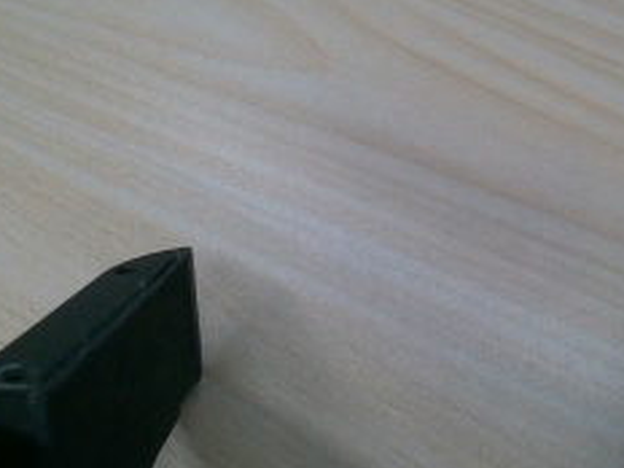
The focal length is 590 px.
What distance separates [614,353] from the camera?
0.306 ft

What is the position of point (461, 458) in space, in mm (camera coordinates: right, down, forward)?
(24, 36, 90)

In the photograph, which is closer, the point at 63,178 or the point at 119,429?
the point at 119,429

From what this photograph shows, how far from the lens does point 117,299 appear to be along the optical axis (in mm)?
71

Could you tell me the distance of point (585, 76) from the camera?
4.77 inches

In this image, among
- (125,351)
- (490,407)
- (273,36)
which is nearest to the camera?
(125,351)

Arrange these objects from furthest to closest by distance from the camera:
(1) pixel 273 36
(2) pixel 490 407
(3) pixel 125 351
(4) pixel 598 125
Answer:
(1) pixel 273 36 → (4) pixel 598 125 → (2) pixel 490 407 → (3) pixel 125 351

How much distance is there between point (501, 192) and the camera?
111mm

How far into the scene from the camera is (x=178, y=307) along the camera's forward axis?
0.081 m

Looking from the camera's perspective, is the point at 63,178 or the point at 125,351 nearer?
the point at 125,351

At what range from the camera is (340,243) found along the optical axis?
0.110 meters

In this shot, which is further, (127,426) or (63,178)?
(63,178)

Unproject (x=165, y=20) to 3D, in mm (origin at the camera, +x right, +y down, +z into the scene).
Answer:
(-34, -51, 144)

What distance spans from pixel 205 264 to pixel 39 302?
3.0cm

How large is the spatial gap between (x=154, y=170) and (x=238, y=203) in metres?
0.019

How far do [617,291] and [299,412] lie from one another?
5.9 cm

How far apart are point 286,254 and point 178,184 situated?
1.08 inches

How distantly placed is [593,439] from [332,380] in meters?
0.043

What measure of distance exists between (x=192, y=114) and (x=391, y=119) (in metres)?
0.042

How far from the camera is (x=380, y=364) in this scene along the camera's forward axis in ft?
0.324

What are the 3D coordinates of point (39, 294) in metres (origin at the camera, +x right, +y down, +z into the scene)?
(-0.049, 0.011, 0.114)

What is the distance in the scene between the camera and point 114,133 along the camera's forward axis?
5.11 inches

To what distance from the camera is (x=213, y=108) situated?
130 millimetres
